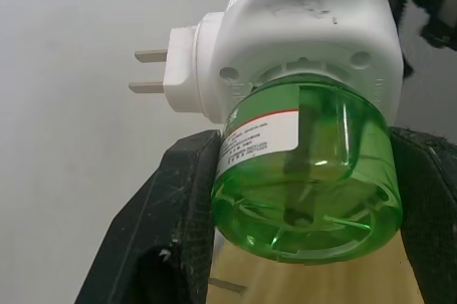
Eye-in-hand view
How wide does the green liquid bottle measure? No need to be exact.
About 0.04 m.
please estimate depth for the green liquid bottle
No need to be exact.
About 0.07 m.
